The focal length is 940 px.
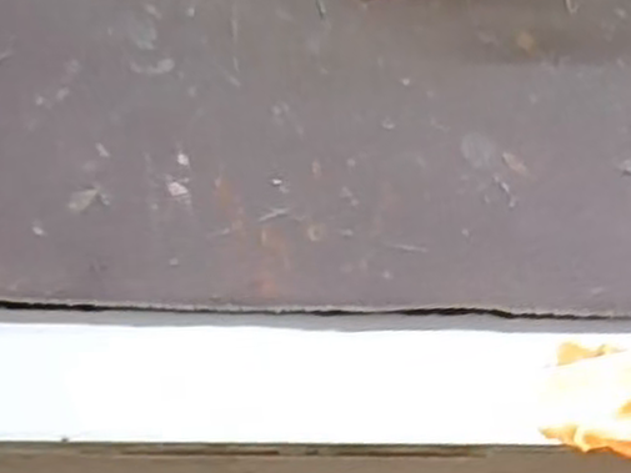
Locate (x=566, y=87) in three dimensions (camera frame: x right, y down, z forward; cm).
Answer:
(5.2, -3.1, 19.8)

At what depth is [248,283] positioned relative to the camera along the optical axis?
0.555 ft

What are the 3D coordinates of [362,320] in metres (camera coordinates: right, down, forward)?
(0.008, 0.015, 0.170)

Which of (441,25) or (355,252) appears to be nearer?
(355,252)

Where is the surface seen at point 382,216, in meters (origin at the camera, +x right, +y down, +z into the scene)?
(0.013, -0.004, 0.179)

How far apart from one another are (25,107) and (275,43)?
53 millimetres

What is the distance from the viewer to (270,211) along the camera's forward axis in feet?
0.581

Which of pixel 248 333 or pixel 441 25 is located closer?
pixel 248 333

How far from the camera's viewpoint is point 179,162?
18.0 centimetres

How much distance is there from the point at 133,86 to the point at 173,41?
14 mm

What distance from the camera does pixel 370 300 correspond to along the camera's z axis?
0.559ft

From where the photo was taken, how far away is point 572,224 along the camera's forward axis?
0.182m

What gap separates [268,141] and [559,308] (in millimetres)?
63

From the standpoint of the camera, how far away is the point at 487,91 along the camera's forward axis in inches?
7.68

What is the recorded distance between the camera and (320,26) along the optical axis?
0.653 ft

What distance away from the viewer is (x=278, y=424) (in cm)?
16.2

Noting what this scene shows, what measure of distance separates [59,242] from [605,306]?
10.0 cm

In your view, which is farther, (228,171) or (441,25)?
(441,25)

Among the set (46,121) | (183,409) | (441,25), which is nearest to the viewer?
(183,409)

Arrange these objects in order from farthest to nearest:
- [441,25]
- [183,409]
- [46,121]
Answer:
1. [441,25]
2. [46,121]
3. [183,409]

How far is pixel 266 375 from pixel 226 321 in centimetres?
1.2

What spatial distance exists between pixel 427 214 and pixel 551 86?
0.139ft

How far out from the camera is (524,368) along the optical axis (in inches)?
6.63
